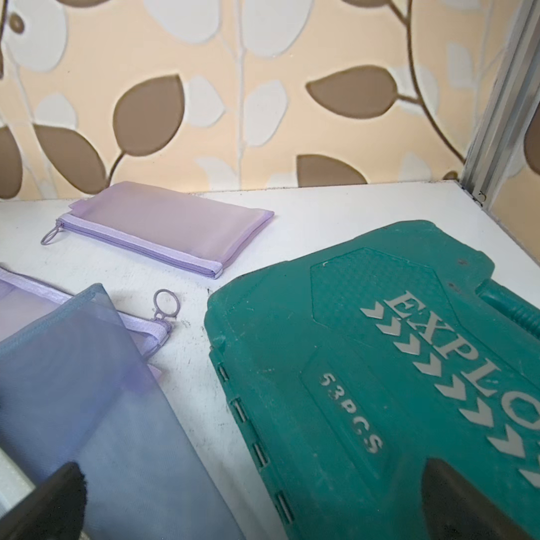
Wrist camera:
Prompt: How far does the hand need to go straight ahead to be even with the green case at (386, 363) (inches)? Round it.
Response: Roughly 3in.

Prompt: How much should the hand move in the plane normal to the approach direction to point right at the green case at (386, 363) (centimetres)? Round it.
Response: Move the gripper 7cm right and 2cm down.

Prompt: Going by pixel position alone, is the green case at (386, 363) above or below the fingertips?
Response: The green case at (386, 363) appears above the fingertips in the camera image.

